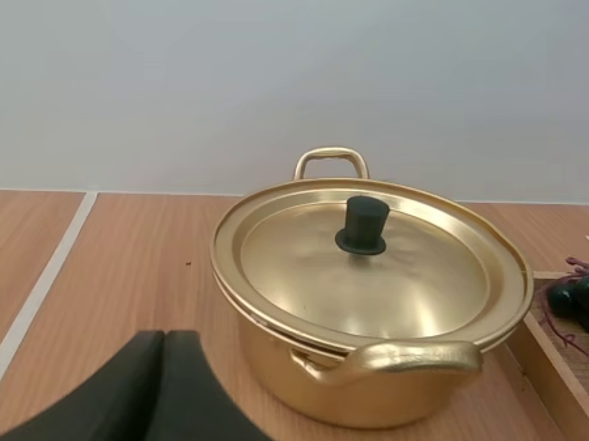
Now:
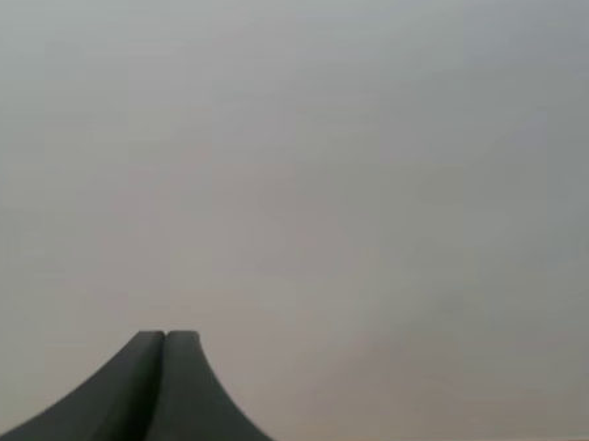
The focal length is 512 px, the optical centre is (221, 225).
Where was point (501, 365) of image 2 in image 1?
[498, 90]
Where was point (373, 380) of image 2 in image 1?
[352, 99]
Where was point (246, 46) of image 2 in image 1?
out of view
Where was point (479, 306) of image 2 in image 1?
out of view
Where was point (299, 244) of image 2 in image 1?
out of view
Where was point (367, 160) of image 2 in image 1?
out of view
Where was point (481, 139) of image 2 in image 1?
out of view
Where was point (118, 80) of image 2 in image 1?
out of view
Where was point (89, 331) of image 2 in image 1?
out of view
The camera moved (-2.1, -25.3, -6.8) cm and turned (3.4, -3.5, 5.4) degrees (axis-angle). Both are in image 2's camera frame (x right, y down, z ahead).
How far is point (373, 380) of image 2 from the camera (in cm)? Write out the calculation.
Match in image 1: (352, 99)
Lens distortion: small
With the camera's turn undone = (352, 99) rotated by (-3.4, 3.5, -5.4) degrees = (373, 116)
Shift in y = 116 − 380 = -264 px
Pixels from centre = 116 − 225 = -109 px
Depth = (focal length × move down − pixels from centre × move ahead) ÷ shift = (512 × (-25.3) − (-109) × (-6.8)) ÷ (-264) = (-12953.6 − 741.2) ÷ (-264) = -13694.8 ÷ (-264) = 51.9 cm
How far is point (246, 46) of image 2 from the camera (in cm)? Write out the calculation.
Match in image 1: out of view, so can't triangulate
Depth by eye ≈ 36.7 cm
